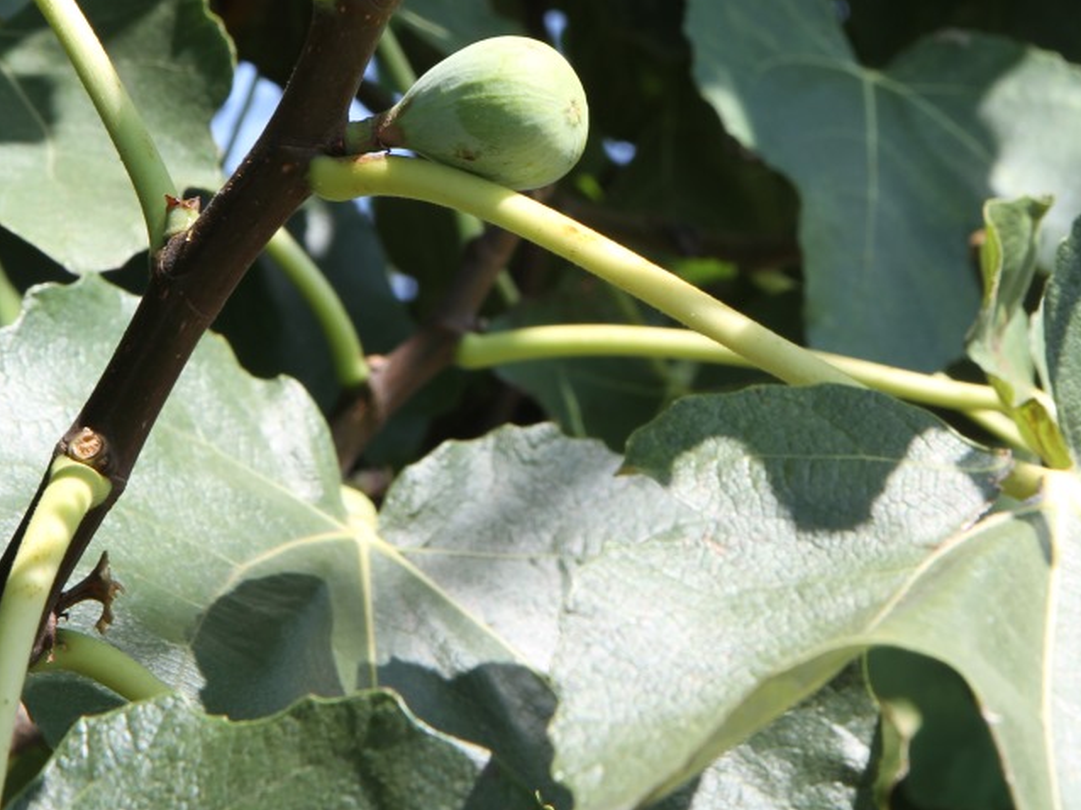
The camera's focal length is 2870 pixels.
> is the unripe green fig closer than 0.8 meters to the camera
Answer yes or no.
Yes.
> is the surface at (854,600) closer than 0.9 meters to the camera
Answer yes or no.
Yes.
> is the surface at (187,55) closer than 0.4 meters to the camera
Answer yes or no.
No.
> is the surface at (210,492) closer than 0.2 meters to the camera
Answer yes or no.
No.
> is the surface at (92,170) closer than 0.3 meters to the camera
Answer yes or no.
No.
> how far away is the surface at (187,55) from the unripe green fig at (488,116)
Around 0.205 meters.
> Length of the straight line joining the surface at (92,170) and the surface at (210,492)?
Around 0.120 meters.
